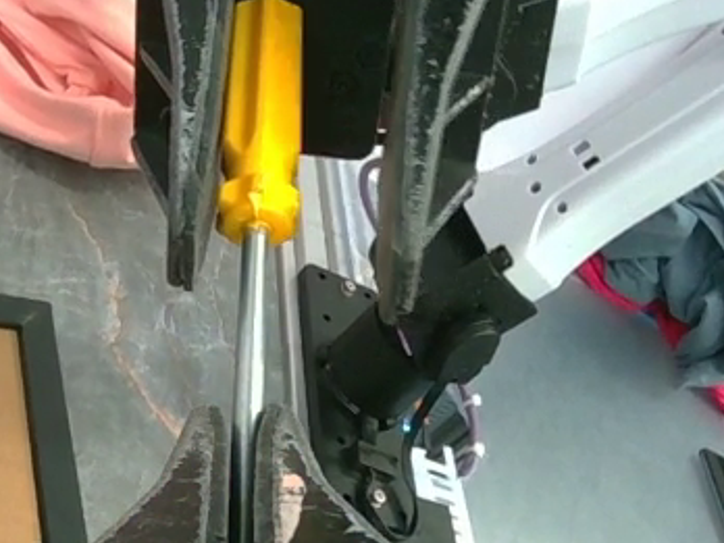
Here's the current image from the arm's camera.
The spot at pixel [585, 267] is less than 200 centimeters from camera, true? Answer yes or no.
yes
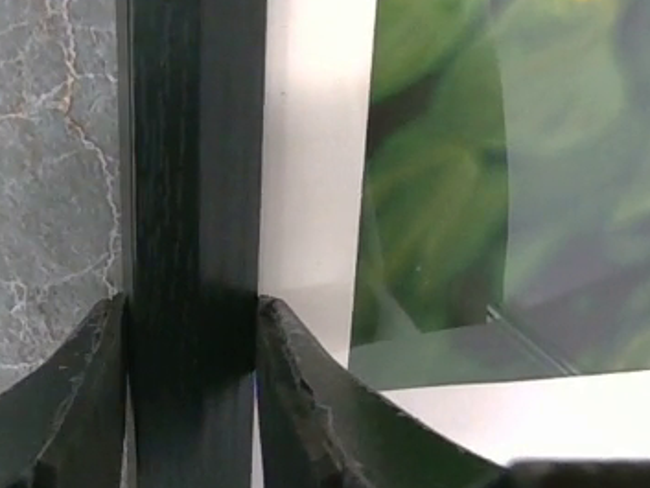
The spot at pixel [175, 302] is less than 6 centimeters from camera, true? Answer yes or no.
no
